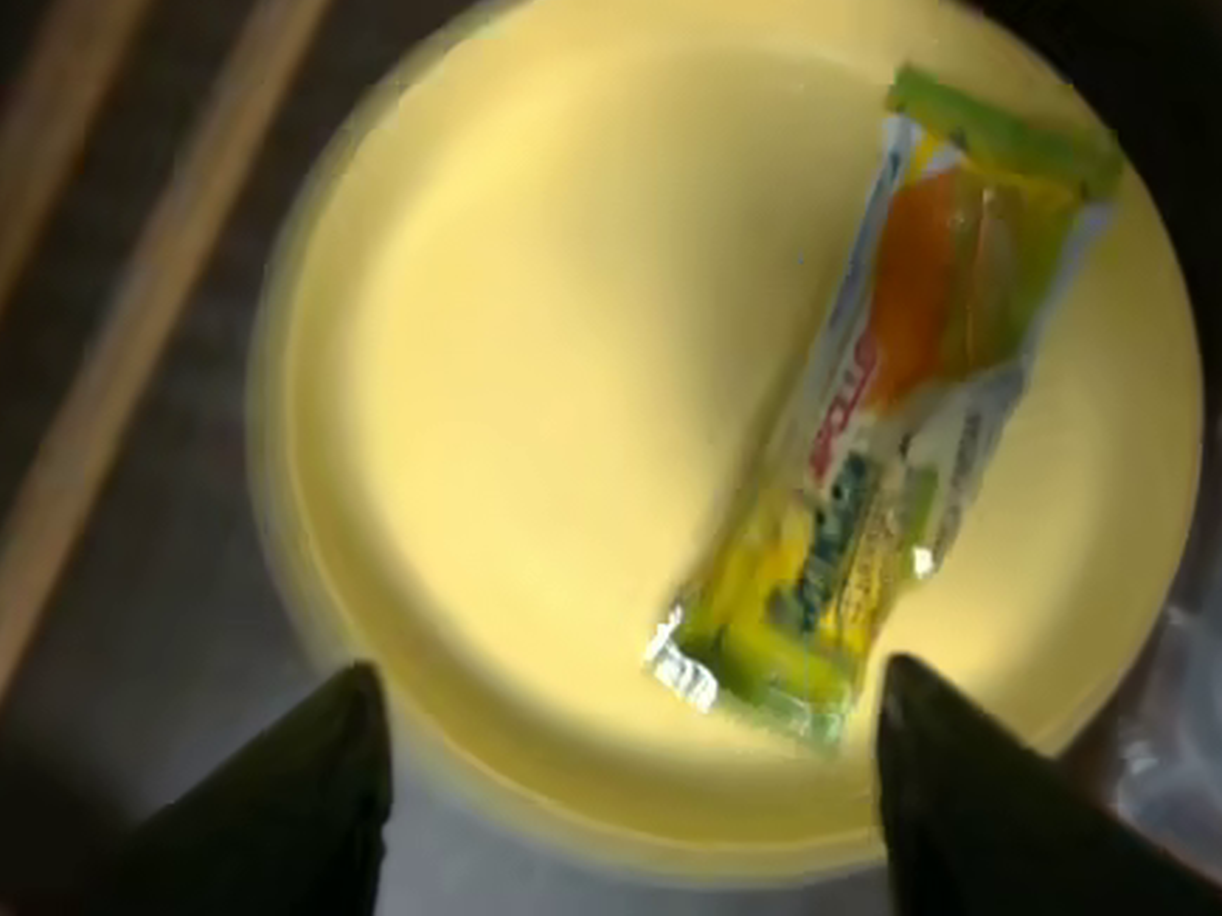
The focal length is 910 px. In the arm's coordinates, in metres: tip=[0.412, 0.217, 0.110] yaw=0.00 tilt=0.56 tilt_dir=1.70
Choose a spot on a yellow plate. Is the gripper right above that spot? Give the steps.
Yellow plate: pixel (571, 229)
Going straight down, the gripper lands at: (656, 621)
Gap right in the image ≈ -0.020 m
Gap up in the image ≈ 0.090 m
Image right, in the arm's axes = (cos(yaw), sin(yaw)) = (cos(0.00), sin(0.00)) = (1.000, 0.000)
Image up, in the arm's axes = (-sin(yaw), cos(yaw)) = (0.000, 1.000)
Move = gap right × image right + gap up × image up = -0.020 × (1.000, 0.000) + 0.090 × (0.000, 1.000) = (-0.020, 0.090) m
Target = tip + move = (0.412, 0.217) + (-0.020, 0.090) = (0.392, 0.307) m
Distance to move = √((-0.020)² + 0.090²) = 0.092 m
Lined up (within 0.02 m)? 0.092 ≥ 0.02, so no
